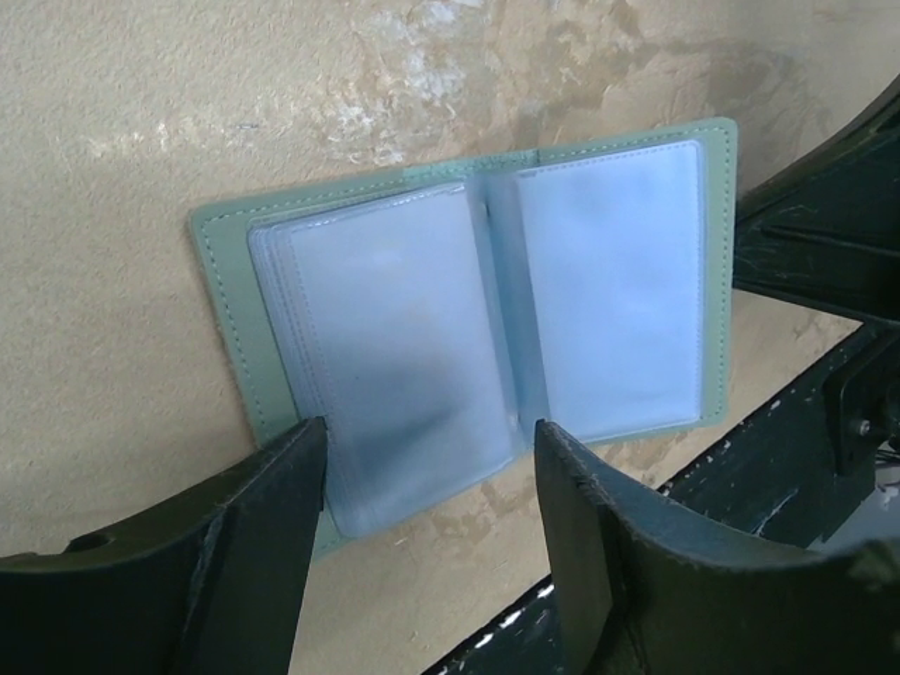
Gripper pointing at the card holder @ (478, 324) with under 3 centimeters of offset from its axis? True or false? True.
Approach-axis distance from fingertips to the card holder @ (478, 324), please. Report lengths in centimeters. 3.6 centimeters more.
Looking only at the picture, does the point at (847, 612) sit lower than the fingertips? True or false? True.
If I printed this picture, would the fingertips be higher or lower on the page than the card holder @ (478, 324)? In the picture, the fingertips appear lower than the card holder @ (478, 324).
